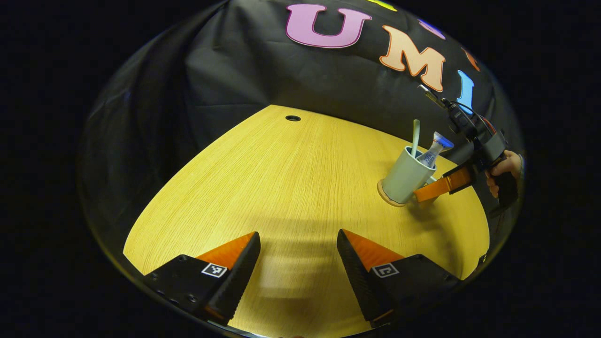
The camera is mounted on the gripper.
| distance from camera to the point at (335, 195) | 9.2 inches |
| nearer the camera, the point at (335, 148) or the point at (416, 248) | the point at (416, 248) |
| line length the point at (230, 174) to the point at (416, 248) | 13.6 inches |
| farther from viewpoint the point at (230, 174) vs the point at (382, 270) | the point at (230, 174) |
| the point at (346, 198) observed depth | 9.2 inches |
